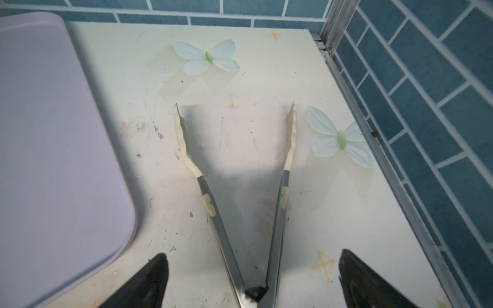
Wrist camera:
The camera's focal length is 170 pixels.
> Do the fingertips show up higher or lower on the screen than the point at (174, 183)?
lower
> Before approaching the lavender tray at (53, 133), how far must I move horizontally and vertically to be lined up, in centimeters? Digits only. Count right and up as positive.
(-21.8, 2.6)
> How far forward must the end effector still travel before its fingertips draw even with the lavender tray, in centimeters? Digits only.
12.7
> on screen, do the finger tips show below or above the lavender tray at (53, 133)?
below
